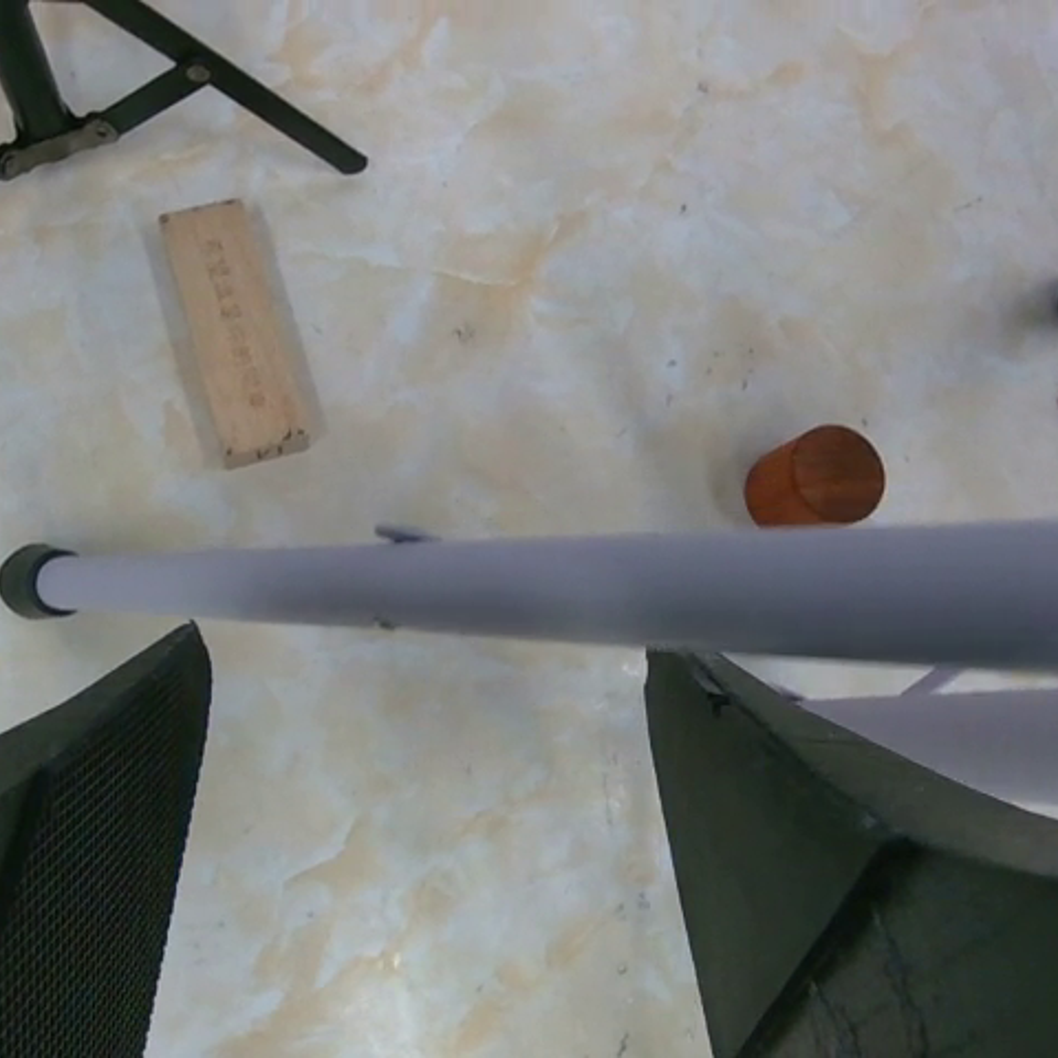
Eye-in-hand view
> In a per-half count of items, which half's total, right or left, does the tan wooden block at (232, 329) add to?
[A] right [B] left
B
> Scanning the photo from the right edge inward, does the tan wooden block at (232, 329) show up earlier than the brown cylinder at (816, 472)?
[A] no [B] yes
A
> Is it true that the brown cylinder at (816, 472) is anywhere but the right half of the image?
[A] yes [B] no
B
